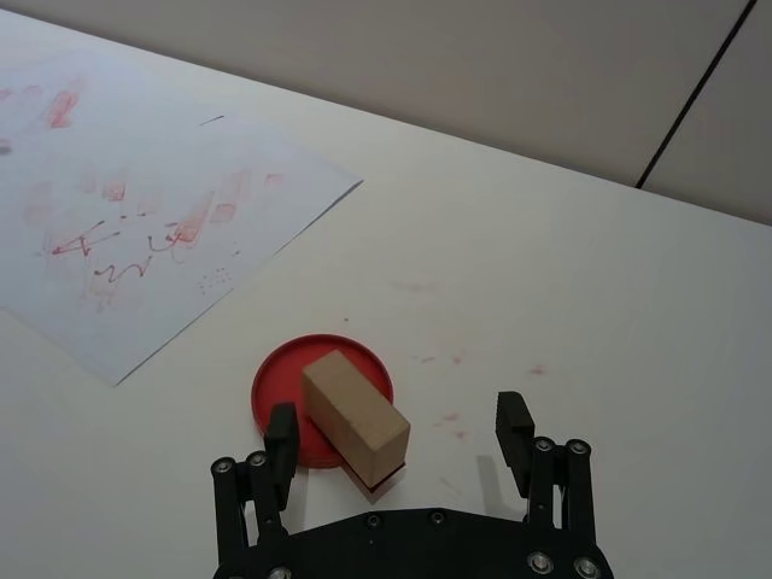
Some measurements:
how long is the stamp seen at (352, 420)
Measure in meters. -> about 0.057 meters
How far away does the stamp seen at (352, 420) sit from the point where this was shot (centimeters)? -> about 18.0 centimeters
